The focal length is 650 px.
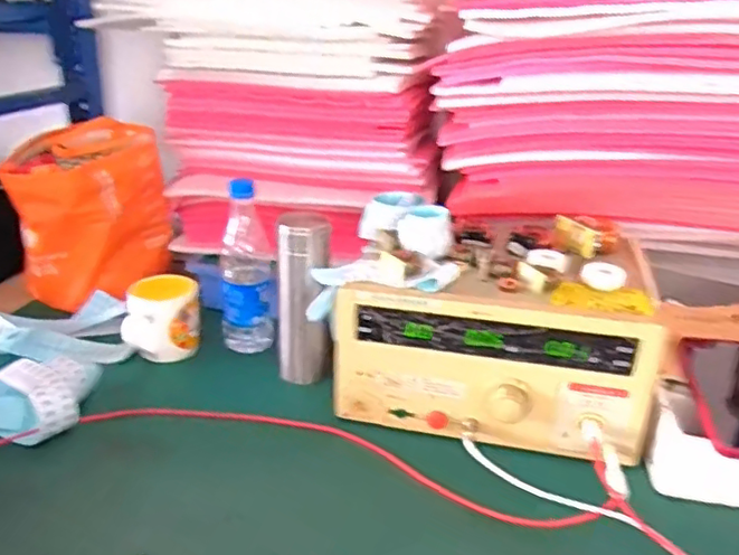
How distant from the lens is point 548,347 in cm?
65.0

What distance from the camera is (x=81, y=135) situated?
3.135 ft

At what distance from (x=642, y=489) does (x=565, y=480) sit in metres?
0.10

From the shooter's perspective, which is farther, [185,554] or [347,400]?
[347,400]

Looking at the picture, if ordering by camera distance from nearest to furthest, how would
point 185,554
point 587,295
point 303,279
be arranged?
point 185,554
point 587,295
point 303,279

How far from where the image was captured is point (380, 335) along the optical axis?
2.223ft

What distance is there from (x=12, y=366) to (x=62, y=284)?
0.24 meters

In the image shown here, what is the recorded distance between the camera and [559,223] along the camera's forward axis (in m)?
0.79

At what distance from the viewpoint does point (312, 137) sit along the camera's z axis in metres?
1.00

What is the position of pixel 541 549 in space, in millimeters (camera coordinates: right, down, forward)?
(150, 237, 579)

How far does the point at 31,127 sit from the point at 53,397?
0.66m

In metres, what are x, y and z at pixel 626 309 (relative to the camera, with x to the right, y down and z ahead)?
(0.252, 0.031, 0.656)

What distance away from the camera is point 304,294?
0.77 meters

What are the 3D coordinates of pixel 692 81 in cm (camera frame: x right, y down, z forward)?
(37.0, -22.5, 77.0)

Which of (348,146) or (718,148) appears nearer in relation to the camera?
(718,148)

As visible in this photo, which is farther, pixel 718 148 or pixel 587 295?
pixel 718 148

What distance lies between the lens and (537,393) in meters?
0.68

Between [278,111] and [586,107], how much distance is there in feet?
1.46

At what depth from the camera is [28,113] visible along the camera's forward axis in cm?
109.1

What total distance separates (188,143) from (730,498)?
33.33 inches

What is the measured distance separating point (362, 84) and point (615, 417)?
0.55 m

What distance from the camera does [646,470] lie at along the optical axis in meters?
0.68

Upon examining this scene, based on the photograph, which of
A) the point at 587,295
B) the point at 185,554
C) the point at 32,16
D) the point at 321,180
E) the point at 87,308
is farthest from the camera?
the point at 32,16
